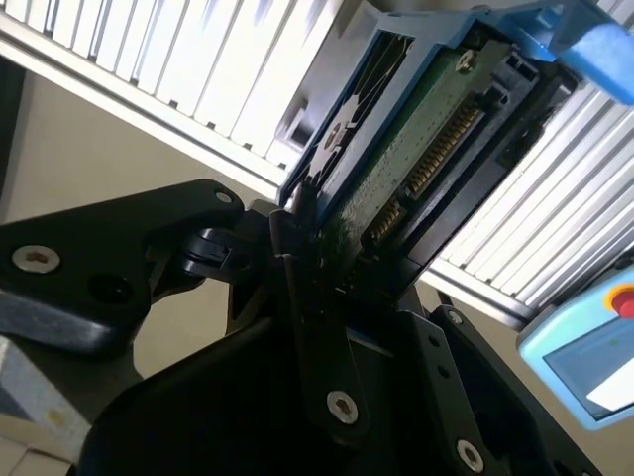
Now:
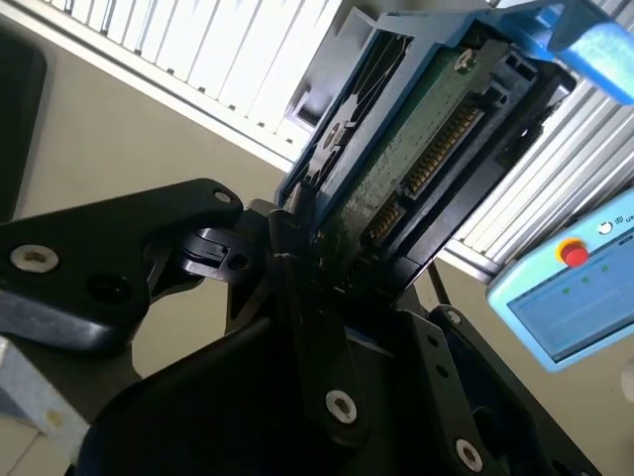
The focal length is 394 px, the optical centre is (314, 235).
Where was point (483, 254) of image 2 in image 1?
[514, 297]
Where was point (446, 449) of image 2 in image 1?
on the gripper
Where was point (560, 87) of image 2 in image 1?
moved
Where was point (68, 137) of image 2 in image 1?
[51, 145]
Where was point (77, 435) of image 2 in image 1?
on the gripper
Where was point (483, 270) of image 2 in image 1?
[513, 314]
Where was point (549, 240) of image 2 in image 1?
[597, 285]
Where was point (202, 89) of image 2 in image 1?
[174, 104]
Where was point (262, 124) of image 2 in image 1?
[248, 145]
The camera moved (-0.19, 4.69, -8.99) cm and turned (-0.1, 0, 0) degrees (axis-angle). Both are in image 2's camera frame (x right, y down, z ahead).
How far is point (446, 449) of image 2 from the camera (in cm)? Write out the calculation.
Same point in image 1: it moves with the camera, so can't triangulate
Estimated depth ~ 6.9 cm
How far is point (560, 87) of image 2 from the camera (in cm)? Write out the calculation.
Same point in image 1: it moved, so can't triangulate
Estimated depth ~ 8.7 cm
